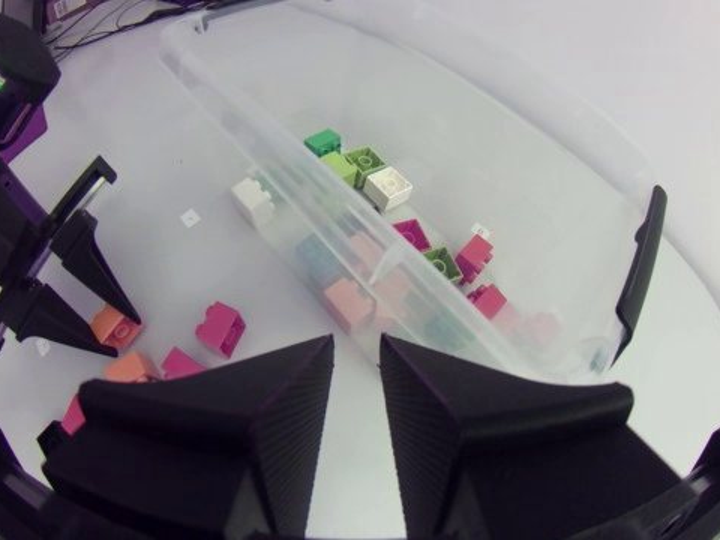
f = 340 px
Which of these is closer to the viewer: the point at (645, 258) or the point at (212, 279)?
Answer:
the point at (645, 258)
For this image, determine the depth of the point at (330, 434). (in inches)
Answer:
approximately 8.7 in
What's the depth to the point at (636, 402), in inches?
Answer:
approximately 9.8 in
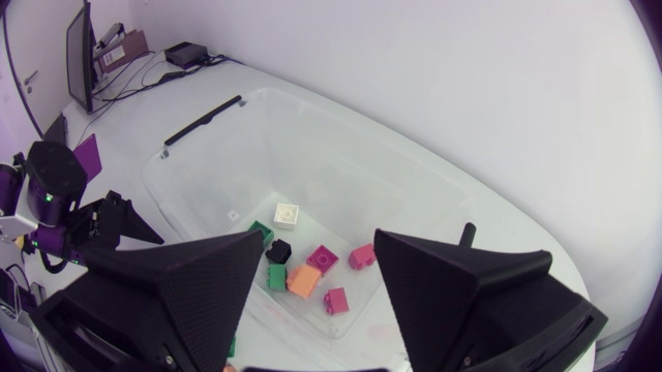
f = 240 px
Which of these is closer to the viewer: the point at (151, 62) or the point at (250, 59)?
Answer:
the point at (250, 59)
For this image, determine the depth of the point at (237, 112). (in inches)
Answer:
approximately 10.1 in
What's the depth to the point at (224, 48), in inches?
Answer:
approximately 29.8 in
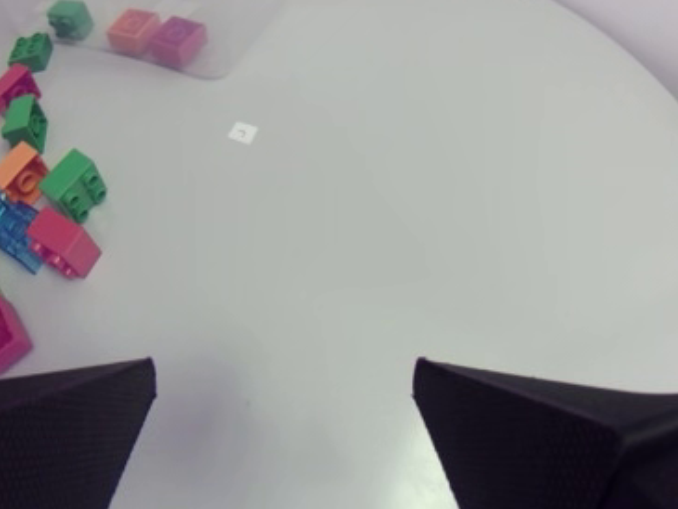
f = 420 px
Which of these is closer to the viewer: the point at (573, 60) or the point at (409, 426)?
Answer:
the point at (409, 426)
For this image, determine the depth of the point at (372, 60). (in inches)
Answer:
approximately 12.5 in
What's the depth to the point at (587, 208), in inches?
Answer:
approximately 11.8 in
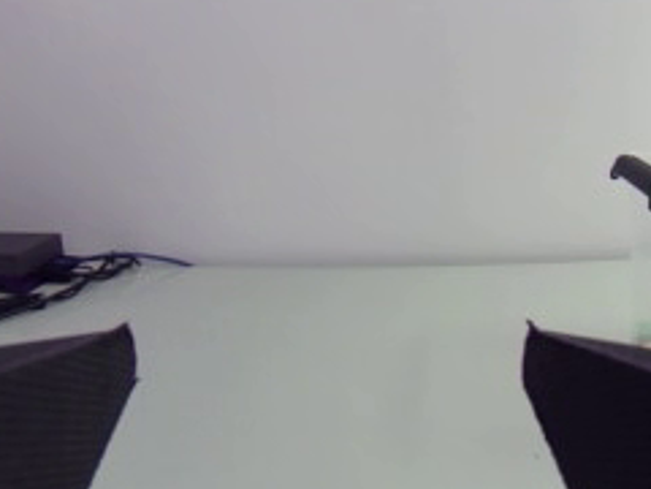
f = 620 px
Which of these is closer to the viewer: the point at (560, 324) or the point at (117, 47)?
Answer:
the point at (560, 324)
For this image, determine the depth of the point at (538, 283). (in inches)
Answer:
approximately 27.6 in
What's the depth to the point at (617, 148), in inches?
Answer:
approximately 28.9 in
